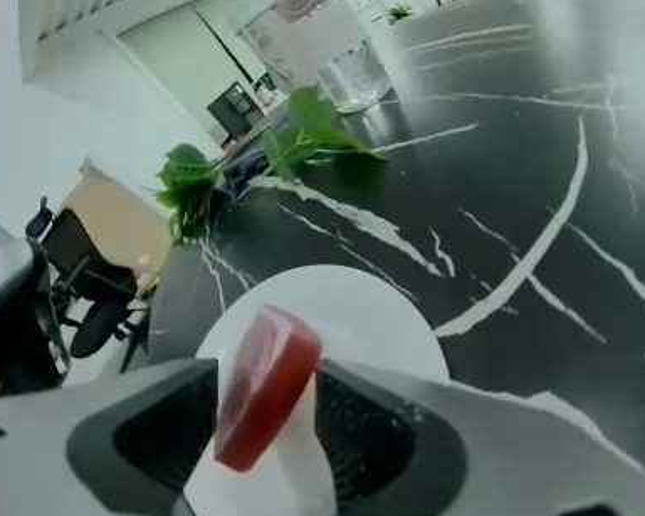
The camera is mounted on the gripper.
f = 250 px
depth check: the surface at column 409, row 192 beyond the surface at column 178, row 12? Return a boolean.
False
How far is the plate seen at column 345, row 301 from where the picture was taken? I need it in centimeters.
13.8cm.
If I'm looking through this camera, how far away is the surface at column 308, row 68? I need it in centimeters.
24.6cm.
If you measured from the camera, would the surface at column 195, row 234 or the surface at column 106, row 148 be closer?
The surface at column 195, row 234.
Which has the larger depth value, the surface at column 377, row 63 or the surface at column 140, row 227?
The surface at column 140, row 227.
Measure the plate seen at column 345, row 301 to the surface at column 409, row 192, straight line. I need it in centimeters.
8.9cm.
